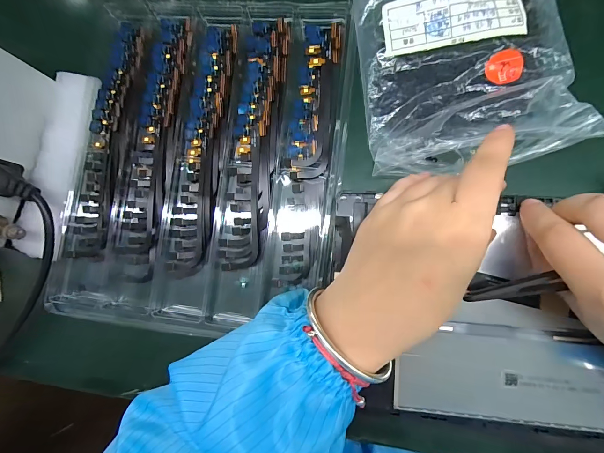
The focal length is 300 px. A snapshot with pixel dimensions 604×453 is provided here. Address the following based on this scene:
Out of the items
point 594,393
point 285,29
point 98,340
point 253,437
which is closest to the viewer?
point 253,437

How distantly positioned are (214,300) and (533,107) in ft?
0.905

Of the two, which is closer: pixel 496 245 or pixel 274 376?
pixel 274 376

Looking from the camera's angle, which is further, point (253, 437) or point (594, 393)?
point (594, 393)

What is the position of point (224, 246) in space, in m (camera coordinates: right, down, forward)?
(-0.061, 0.016, 0.234)

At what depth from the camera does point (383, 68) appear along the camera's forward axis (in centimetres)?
22.8

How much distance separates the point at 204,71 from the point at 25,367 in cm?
30.3

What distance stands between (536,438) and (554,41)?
0.901 ft

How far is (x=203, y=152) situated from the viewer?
24.1 cm

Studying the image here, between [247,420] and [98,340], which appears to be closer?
[247,420]

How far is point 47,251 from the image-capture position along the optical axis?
0.236 m

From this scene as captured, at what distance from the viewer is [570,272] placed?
0.153 m

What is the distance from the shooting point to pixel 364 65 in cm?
23.4

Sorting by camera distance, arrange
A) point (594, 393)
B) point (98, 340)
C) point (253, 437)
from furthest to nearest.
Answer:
point (98, 340) → point (594, 393) → point (253, 437)

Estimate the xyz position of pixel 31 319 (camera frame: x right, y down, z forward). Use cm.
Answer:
(-22.5, 7.8, 25.0)

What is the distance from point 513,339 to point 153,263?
0.874 feet

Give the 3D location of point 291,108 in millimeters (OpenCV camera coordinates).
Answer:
(-9, -92, 242)

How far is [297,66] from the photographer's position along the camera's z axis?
0.794ft

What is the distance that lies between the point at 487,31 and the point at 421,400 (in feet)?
0.839

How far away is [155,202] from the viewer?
239 mm

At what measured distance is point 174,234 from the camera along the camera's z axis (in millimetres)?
239

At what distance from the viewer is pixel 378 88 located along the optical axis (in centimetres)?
23.0

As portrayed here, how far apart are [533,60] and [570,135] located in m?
0.063
